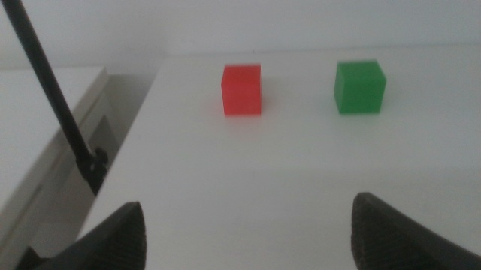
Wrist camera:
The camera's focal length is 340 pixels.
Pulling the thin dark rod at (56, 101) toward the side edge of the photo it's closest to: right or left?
Left
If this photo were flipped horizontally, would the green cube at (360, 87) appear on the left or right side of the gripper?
Left
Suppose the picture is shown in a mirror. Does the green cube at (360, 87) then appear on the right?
No
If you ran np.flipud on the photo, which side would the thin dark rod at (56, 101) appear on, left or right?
Left
